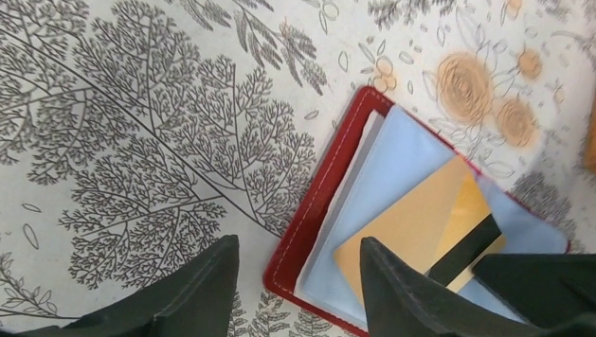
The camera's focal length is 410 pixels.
[request] Where in the image can you see the gold card? Not visible? Then just say "not visible".
[reply] (415, 233)
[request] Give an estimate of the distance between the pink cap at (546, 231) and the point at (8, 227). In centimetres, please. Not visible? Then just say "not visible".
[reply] not visible
[request] How far off is the point at (506, 33) from whoever took this picture in centimetres?
[reply] Approx. 23.7 centimeters
